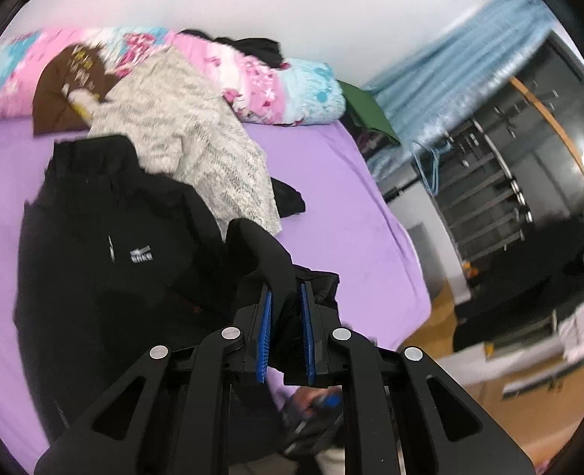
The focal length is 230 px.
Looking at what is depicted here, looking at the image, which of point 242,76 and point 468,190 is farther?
point 468,190

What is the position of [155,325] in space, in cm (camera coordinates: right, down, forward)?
(-26.6, 17.4, 37.9)

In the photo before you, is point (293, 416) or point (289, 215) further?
point (289, 215)

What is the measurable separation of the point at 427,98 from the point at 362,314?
4.238 ft

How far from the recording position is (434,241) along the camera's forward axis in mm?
1340

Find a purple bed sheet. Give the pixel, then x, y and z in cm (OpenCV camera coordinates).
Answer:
[348, 201], at (23.0, -14.4, 92.0)

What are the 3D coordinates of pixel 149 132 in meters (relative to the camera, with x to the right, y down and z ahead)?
(-0.353, -0.261, 0.461)

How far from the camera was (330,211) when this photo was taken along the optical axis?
2.771ft

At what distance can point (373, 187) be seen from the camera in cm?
103.1

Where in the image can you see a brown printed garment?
(66, 95)

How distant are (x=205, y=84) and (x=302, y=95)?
18.66 inches

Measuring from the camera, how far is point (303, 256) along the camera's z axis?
69.5cm

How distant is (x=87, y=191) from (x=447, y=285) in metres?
1.733

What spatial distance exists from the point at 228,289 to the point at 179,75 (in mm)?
649

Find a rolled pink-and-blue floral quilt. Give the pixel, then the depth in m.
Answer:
(273, 87), 0.822 m

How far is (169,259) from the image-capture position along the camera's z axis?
452 mm

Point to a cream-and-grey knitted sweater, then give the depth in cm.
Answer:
(190,141), 45.5 cm

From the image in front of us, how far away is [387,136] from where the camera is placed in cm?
118.7

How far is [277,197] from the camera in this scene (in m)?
0.716

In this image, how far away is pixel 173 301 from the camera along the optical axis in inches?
16.62

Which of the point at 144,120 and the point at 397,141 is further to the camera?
the point at 397,141
